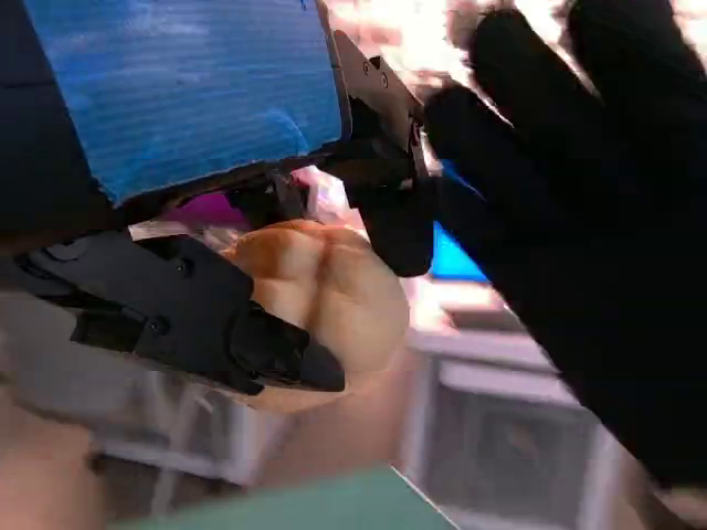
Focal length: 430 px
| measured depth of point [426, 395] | 43 inches. |
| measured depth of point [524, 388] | 39 inches. |
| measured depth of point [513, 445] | 43 inches. |
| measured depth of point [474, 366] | 40 inches. |
